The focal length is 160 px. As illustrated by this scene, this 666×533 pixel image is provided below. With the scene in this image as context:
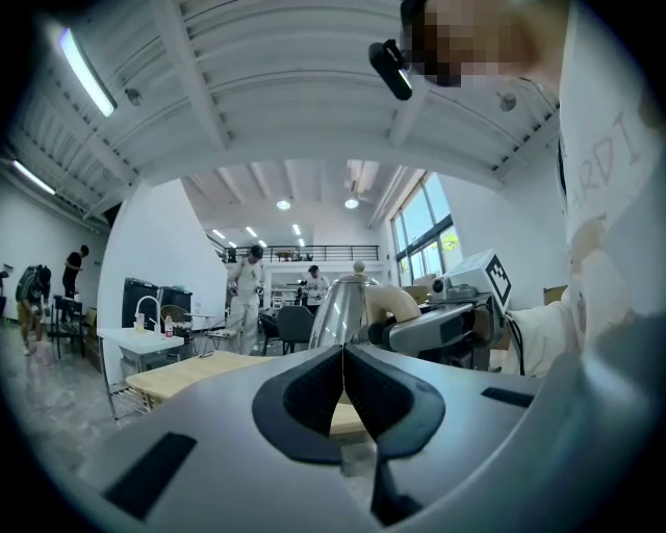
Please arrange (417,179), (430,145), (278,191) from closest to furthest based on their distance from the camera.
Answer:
(430,145), (417,179), (278,191)

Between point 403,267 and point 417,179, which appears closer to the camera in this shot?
point 417,179

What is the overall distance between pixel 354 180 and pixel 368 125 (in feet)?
12.794

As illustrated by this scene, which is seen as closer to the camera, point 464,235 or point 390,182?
point 464,235

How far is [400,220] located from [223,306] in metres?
7.350

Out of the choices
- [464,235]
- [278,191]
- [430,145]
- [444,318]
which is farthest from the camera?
[278,191]

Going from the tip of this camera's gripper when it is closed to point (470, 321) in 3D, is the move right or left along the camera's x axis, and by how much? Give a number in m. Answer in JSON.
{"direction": "right", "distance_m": 0.140}

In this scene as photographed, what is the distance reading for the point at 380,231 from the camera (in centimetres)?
735.6

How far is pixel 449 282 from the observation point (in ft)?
0.635

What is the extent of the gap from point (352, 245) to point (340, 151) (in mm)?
5907

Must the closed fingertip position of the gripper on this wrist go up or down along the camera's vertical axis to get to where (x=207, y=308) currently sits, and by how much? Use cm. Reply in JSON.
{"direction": "down", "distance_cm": 107.8}

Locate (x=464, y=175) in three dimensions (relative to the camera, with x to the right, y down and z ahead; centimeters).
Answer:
(177.6, -129.1, 166.2)

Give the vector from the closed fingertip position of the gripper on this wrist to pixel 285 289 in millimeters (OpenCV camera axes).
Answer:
(-2163, 885, 6174)

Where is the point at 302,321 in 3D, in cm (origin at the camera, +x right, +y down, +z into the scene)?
(-40.6, 61.7, 172.3)

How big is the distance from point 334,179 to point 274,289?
5.147 meters

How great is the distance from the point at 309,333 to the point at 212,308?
3.905 metres

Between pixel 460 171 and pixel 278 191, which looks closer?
pixel 460 171

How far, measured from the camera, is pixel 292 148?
4.575 feet

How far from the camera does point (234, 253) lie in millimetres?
6719

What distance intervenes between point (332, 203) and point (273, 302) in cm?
532.0

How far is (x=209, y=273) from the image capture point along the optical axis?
3805mm

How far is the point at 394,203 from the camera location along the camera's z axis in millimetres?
5654

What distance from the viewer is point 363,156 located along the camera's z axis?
5.094ft

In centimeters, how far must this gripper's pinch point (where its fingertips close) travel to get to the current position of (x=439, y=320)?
9.3

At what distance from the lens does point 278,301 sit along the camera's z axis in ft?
20.194

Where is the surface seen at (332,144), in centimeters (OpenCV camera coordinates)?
(-5.6, -130.0, 141.0)

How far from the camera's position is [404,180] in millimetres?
4636
